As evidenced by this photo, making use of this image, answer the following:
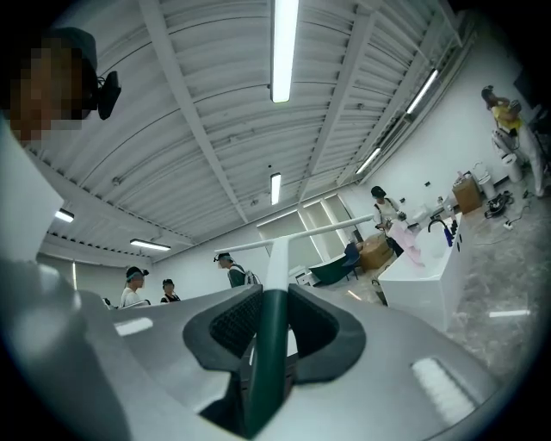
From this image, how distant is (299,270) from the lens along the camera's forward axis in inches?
128.02

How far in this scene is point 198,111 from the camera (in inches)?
38.68

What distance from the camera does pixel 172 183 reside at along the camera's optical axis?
1612 millimetres

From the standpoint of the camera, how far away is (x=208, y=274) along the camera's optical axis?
3.50 metres

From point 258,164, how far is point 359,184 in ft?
14.25

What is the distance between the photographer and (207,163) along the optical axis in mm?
1645

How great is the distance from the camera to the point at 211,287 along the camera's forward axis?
338.6 cm

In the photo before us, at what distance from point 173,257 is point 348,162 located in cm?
626.0

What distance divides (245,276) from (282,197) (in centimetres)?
260.3

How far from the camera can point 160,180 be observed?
1453mm

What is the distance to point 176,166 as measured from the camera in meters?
1.42

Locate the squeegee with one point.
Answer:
[273, 258]

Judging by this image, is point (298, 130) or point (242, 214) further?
point (242, 214)

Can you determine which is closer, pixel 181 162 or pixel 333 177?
pixel 181 162

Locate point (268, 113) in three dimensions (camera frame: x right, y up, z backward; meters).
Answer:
(-0.094, 1.322, -1.350)

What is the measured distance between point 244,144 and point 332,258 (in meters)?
3.94

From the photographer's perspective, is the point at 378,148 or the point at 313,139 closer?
the point at 313,139

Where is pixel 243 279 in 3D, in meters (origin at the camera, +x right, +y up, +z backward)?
(-0.483, -0.888, -1.802)
